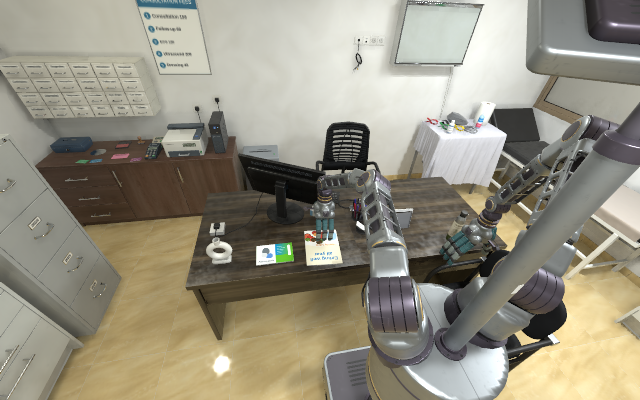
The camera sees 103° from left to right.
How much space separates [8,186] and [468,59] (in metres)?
3.673

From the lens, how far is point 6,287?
1308 millimetres

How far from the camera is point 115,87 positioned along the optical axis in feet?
6.767

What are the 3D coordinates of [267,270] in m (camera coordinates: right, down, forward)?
(-0.295, 0.396, 1.436)

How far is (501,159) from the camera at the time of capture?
3657mm

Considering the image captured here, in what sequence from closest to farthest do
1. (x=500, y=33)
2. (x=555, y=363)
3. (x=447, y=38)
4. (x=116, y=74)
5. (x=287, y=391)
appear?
(x=287, y=391) → (x=555, y=363) → (x=116, y=74) → (x=447, y=38) → (x=500, y=33)

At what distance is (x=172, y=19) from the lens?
79.88 inches

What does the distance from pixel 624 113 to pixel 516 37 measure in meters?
1.204

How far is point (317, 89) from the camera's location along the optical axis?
2.580 m

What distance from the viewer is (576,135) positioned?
2.435 feet

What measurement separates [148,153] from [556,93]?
14.243 ft

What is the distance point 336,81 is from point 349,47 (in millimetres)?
314

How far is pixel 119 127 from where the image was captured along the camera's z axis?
2474mm

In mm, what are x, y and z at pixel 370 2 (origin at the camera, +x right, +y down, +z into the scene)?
(434, -1698, 2198)

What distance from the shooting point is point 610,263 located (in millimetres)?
2326

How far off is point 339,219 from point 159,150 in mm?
1823

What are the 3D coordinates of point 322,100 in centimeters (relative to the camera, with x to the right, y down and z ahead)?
(2.6, -103.5, 266.0)

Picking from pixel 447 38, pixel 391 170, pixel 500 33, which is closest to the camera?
pixel 447 38

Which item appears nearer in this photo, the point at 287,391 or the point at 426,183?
the point at 287,391

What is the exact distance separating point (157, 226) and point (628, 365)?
161.14 inches

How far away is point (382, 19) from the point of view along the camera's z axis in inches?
90.33

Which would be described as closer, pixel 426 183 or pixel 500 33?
pixel 426 183

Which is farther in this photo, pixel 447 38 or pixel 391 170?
pixel 391 170
